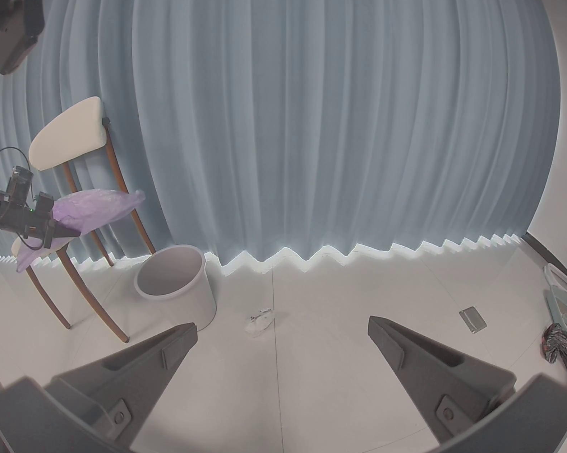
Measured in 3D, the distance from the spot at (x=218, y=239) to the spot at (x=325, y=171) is 489mm.
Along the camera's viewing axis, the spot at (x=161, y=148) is 568mm out.
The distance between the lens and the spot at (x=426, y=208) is 723mm.
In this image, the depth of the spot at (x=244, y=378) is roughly 436mm.
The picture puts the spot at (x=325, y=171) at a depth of 631mm.
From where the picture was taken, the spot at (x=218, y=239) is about 736mm away.
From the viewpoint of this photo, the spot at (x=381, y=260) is 842mm away.
